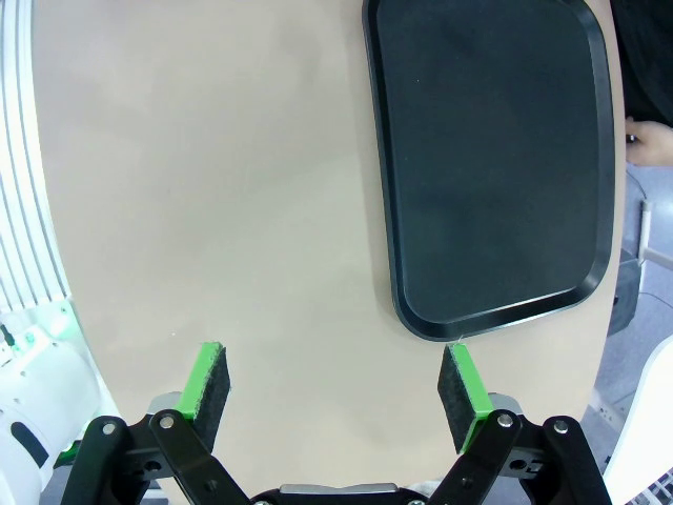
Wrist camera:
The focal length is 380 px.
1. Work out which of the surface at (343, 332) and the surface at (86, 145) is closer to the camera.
the surface at (86, 145)
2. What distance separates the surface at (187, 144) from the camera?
277 millimeters
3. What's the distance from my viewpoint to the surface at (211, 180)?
289 millimeters
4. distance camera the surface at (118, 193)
278 millimeters
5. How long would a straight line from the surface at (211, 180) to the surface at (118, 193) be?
84 millimeters
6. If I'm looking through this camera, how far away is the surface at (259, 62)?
266 millimeters
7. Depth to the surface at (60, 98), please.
244 millimeters
